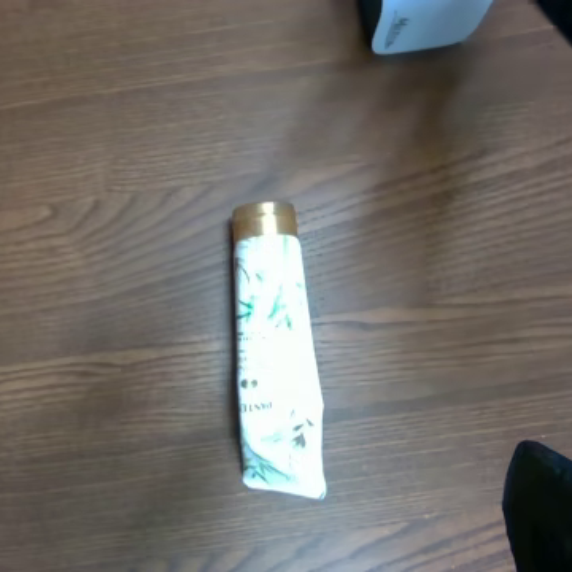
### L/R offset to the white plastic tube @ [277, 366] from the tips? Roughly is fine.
4 centimeters right

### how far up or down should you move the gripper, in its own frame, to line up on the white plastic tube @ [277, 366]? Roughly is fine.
13 centimeters down

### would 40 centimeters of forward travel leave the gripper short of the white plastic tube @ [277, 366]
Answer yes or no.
No

